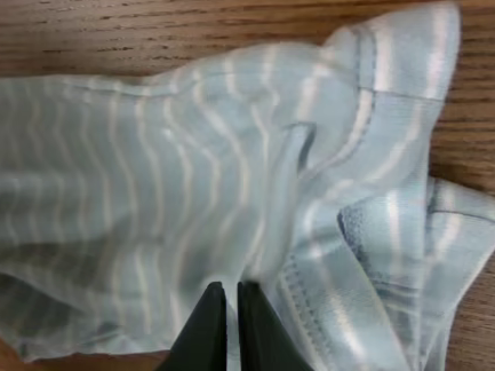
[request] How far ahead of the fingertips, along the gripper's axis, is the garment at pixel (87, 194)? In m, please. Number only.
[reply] 0.042
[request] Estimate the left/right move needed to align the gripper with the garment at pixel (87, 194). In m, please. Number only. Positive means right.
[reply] -0.054
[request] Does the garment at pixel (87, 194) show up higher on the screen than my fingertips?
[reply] yes
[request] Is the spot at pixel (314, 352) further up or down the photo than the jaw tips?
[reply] down
